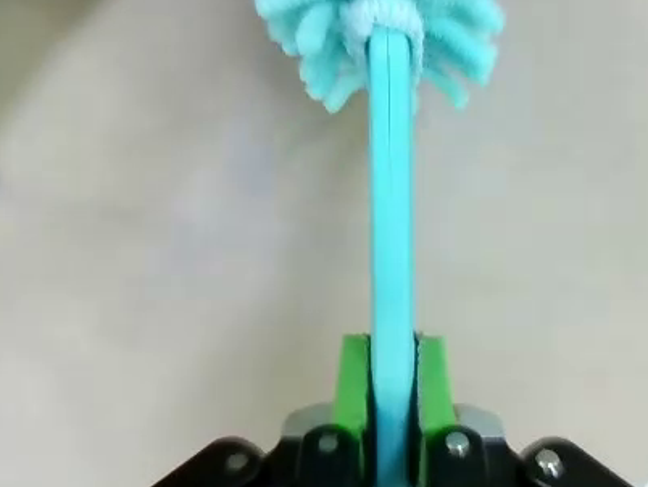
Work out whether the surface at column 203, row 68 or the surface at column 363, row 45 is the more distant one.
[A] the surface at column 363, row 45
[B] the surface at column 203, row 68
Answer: B
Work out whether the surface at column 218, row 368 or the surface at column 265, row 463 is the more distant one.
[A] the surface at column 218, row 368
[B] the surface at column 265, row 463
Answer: A
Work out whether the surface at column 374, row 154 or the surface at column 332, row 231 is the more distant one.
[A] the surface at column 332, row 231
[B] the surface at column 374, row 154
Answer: A
